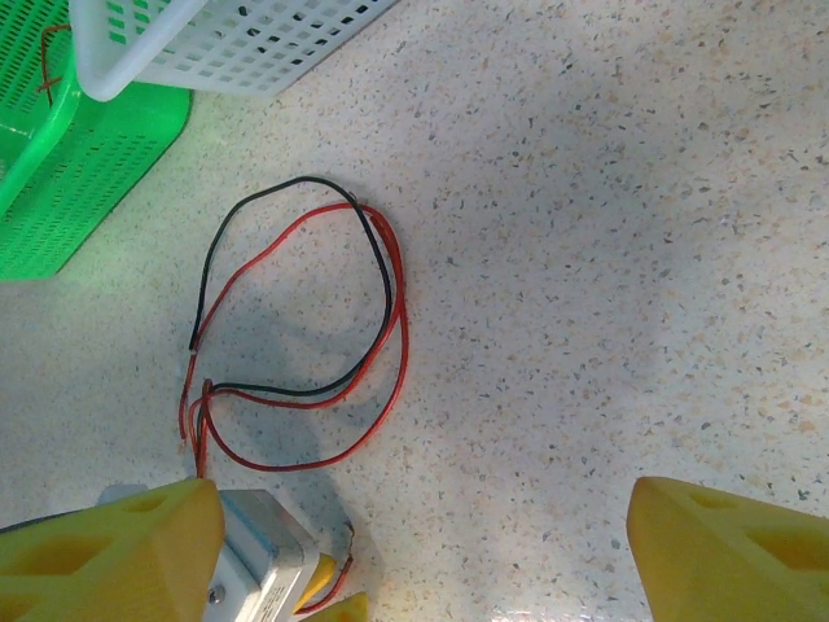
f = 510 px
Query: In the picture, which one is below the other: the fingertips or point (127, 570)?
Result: point (127, 570)
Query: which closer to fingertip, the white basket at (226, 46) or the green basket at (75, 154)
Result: the white basket
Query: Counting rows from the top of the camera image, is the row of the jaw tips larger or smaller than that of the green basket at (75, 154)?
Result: larger
